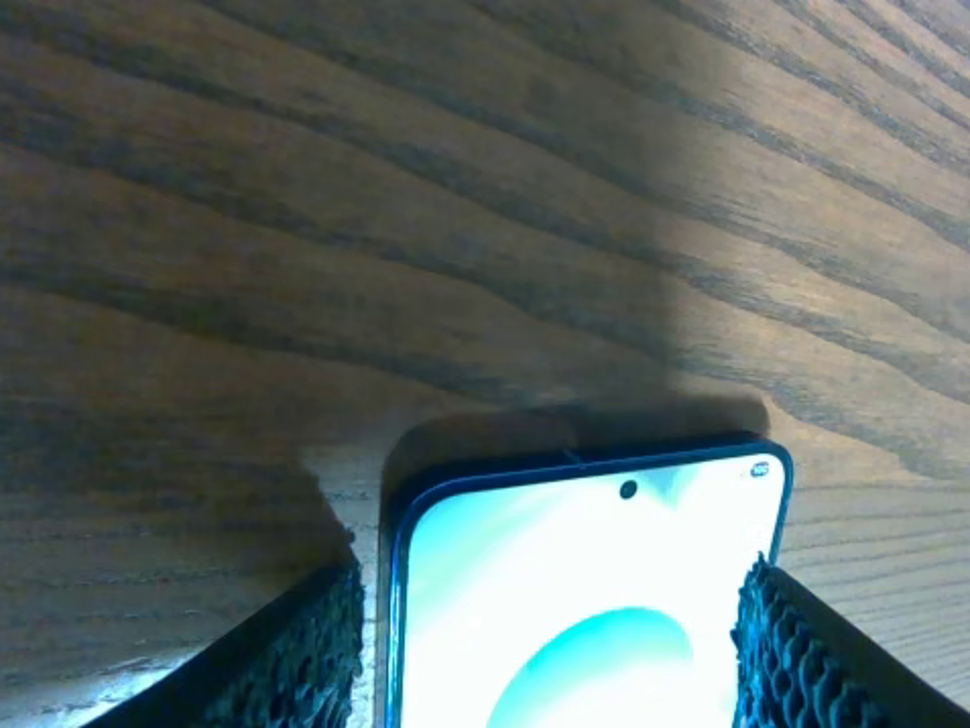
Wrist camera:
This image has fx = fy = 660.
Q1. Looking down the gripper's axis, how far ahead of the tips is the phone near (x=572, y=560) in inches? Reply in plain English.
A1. 0.4 in.

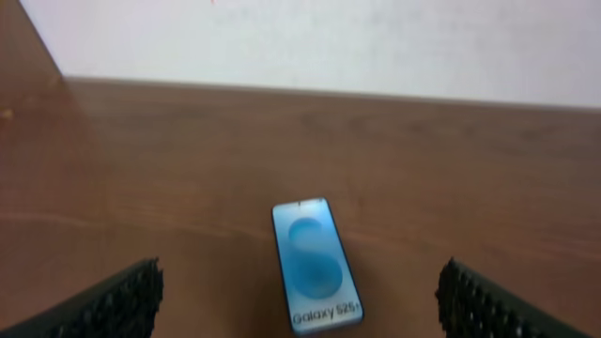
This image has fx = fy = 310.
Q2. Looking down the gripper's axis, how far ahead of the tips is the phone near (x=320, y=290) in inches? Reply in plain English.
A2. 6.3 in.

